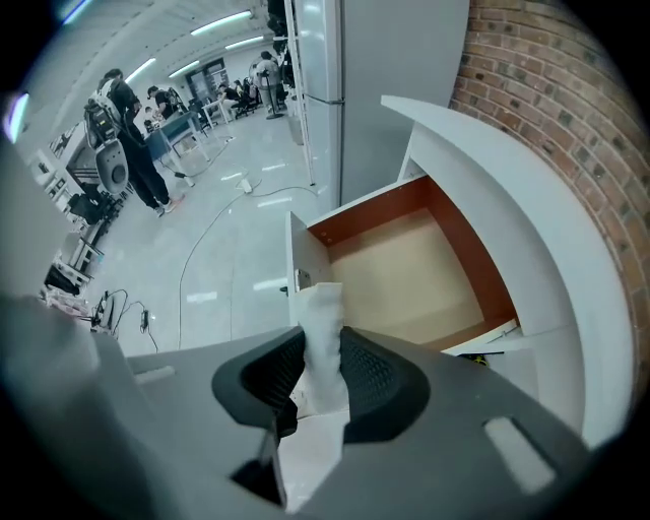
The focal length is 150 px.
Checking: how far is the surface at (407,119) from my camera right now? Use m.
=> 0.454
Is the camera closer to the open drawer seen at (406,273) than to the surface at (277,208)? Answer yes or no.
=> Yes
The surface at (334,201) vs the surface at (188,254): is the first one nearer the camera? Answer yes or no.
=> Yes
Give me the depth of the surface at (380,187). Use m.
=> 0.749
What distance separates the surface at (268,225) from the camera? Use m.
=> 1.014
Does the surface at (189,297) sit beyond the 1.7 m mark from the camera? Answer yes or no.
=> No
